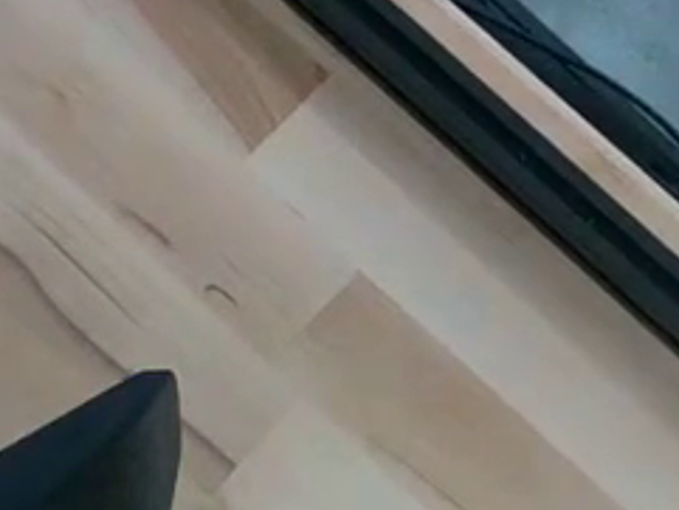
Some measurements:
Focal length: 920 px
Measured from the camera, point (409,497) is 11.7 in away.
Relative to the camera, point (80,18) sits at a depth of 12.7 in.
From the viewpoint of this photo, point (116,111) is 12.5 in away.
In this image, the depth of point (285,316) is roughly 12.1 in.
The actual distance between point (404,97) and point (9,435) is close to 6.7 in.
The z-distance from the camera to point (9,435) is 11.7 in.
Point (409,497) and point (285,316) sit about 2.8 in from each other.
